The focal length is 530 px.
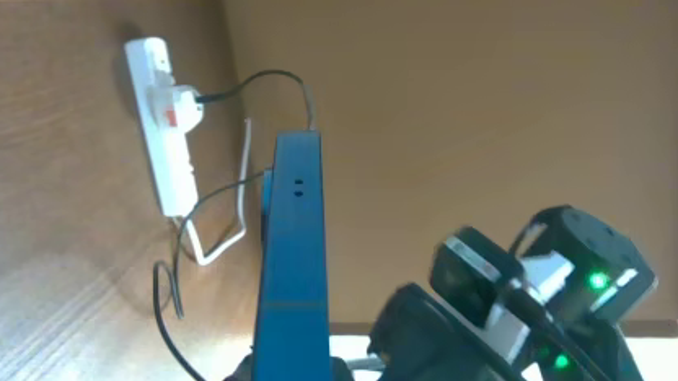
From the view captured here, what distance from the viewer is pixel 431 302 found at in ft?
1.078

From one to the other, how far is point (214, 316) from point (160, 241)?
0.629 ft

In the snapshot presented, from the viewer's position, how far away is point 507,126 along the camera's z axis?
925mm

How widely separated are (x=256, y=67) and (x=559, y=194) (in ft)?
1.904

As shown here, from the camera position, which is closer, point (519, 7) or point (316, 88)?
point (519, 7)

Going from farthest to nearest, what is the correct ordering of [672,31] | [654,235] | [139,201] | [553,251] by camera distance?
[654,235], [672,31], [139,201], [553,251]

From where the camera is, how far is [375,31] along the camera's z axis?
2.971 ft

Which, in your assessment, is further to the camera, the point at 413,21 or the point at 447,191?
the point at 447,191

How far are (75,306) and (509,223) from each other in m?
0.755

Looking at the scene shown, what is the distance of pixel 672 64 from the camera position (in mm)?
871

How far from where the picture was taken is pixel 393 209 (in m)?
0.996

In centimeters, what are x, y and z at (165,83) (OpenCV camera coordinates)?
(-19.8, -12.1, 59.2)

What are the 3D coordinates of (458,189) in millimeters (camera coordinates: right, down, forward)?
(213, -1, 969)

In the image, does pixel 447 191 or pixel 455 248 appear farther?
pixel 447 191

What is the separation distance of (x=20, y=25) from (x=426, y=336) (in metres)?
0.380

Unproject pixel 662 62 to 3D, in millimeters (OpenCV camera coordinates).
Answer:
(512, -203, 871)

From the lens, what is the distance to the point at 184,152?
24.82 inches

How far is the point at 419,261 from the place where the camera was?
102.4cm

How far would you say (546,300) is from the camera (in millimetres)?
337

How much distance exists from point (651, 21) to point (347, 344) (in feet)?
2.576

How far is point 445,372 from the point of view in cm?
29.0

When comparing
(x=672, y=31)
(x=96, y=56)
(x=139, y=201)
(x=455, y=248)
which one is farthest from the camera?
(x=672, y=31)

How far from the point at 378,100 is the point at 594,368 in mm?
661
